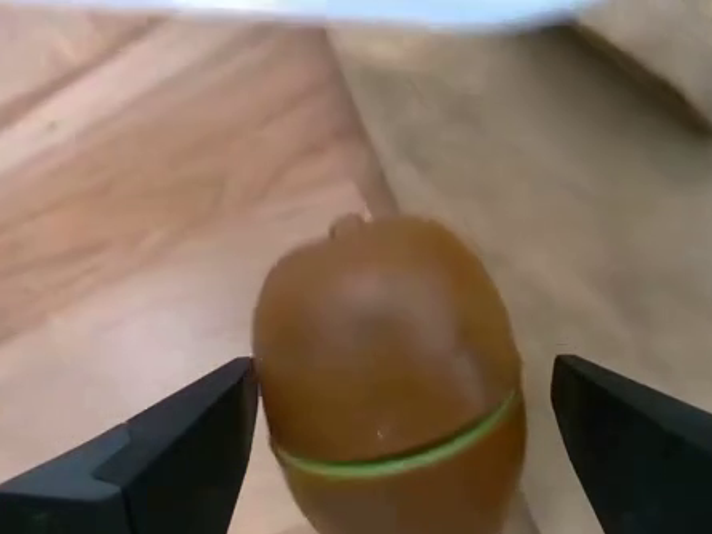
Determine how far the end effector tips are from the brown kiwi at (389, 392). [inches] Return JSON.
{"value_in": 0.8}
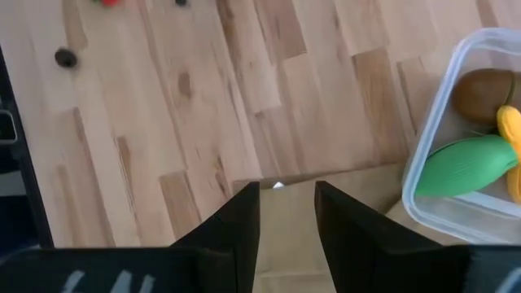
Determine how far the end effector tips are from the tupperware. [inches] Return JSON.
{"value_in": 10.3}
